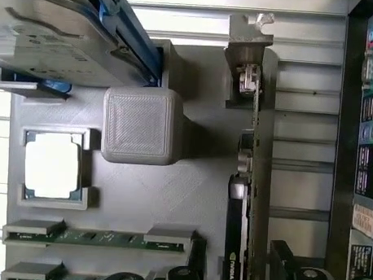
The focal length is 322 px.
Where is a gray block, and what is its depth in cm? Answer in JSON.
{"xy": [141, 124], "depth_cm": 11.7}
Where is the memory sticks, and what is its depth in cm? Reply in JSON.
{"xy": [93, 237], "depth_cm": 24.9}
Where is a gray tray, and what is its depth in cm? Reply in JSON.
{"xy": [174, 199], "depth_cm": 25.9}
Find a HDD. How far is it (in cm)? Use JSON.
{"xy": [44, 37], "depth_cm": 15.6}
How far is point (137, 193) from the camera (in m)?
0.261
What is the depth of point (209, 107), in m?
0.256
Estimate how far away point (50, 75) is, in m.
0.229
